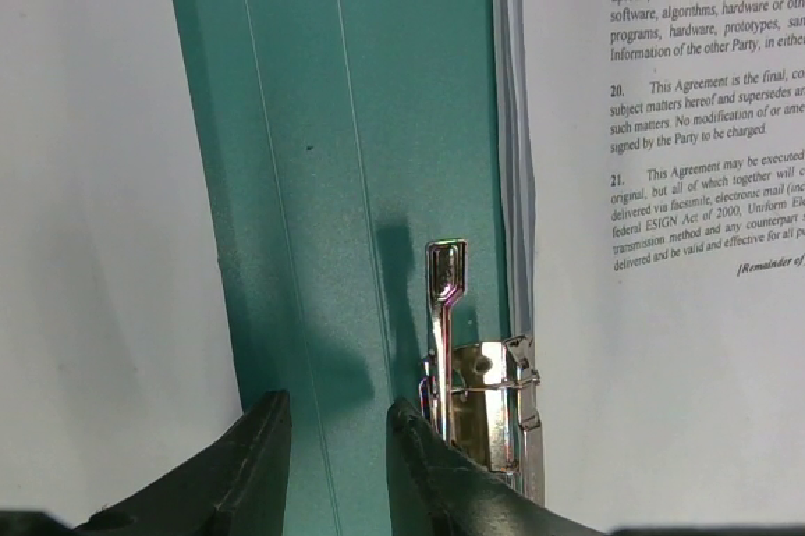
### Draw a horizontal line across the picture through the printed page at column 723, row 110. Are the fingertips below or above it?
In the picture, the fingertips are below the printed page at column 723, row 110.

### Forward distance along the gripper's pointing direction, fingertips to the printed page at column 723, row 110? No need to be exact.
3 in ahead.

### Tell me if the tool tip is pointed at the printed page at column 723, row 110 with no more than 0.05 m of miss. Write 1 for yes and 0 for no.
0

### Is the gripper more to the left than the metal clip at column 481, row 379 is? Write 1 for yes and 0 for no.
1

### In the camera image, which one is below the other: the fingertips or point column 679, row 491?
In the camera image, point column 679, row 491 is below the fingertips.

